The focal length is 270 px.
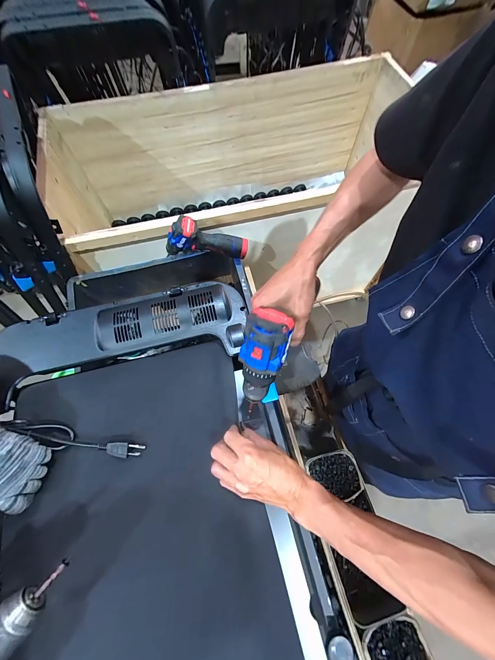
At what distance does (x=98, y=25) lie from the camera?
742mm

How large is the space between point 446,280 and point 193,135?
3.891 ft

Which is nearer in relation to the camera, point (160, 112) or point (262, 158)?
point (160, 112)

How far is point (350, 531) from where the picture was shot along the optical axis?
315mm

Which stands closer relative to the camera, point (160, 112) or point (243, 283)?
point (243, 283)

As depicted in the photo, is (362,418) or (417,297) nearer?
(417,297)

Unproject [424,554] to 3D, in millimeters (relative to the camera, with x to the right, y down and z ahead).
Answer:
(183, 233, 278)

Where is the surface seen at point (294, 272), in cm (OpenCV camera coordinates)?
(6.3, -7.7, 35.9)

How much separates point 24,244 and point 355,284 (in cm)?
125.4

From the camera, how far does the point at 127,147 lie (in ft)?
3.48

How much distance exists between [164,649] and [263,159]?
1.52m

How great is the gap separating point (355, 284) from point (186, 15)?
3.939 feet

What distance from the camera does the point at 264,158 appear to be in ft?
4.07

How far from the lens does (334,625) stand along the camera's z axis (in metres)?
0.35

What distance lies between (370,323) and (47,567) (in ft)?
1.85

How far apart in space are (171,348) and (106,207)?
3.562 feet

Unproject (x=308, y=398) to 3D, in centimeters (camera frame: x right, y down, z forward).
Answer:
(18.5, 20.8, 81.1)

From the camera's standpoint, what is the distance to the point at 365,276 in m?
1.27

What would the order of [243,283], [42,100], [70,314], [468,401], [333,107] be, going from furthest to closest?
[333,107], [42,100], [243,283], [70,314], [468,401]

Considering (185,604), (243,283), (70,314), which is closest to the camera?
(185,604)

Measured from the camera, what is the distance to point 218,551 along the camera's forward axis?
1.372ft

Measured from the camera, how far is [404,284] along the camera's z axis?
28.4 centimetres

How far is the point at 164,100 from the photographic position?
93.2 cm
